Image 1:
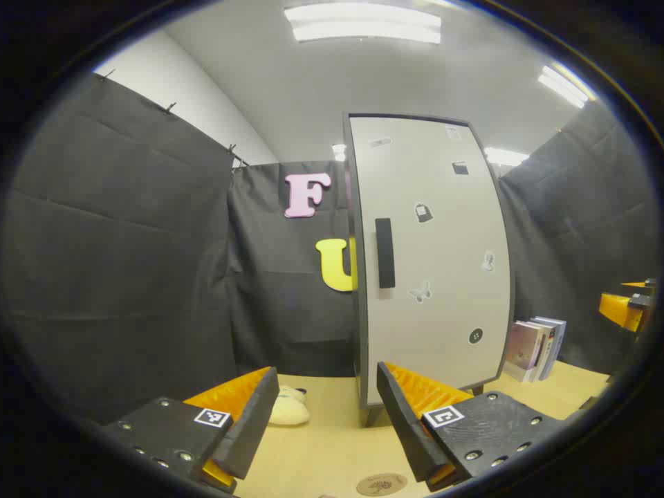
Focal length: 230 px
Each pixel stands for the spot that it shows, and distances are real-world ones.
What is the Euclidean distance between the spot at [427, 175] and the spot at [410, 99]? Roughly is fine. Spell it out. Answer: Two hundred thirty-five centimetres.
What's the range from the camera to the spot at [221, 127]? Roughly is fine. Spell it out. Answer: One hundred seventy-four centimetres.
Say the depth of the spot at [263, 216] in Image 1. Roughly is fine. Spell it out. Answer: One hundred thirty centimetres.
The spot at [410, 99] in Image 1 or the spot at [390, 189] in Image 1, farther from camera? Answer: The spot at [410, 99] in Image 1.
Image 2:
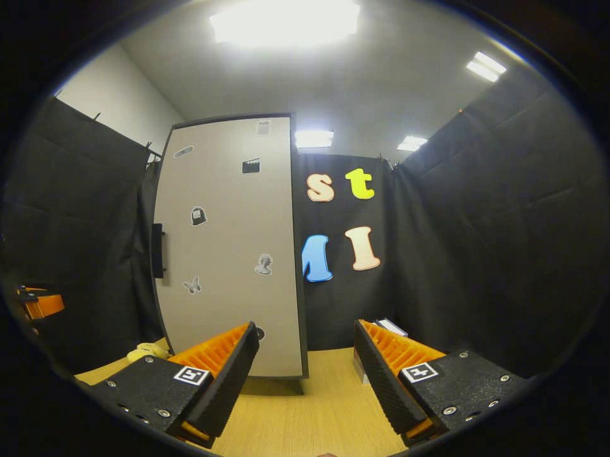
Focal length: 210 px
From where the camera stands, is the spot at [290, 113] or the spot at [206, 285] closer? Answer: The spot at [206, 285].
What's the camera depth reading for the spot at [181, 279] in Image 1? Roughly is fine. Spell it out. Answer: Eighty-three centimetres.
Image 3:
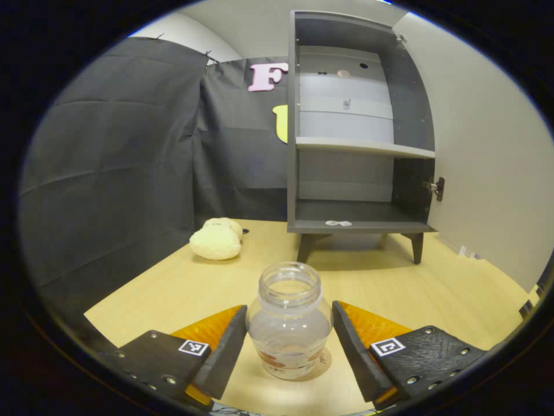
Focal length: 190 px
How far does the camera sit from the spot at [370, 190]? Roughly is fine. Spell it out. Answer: Thirty-six centimetres.
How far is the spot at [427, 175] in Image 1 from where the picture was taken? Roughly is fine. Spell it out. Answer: Forty-eight centimetres.
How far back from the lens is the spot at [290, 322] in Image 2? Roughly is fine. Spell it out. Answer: Forty-two centimetres.
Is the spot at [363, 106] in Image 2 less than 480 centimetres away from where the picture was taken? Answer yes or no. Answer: Yes.
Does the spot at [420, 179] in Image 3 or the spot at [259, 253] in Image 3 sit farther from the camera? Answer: The spot at [259, 253] in Image 3.
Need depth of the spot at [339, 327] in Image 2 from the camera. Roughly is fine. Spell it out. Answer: One hundred seven centimetres.
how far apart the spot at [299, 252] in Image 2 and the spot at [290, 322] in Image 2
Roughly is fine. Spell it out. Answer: Nineteen centimetres.
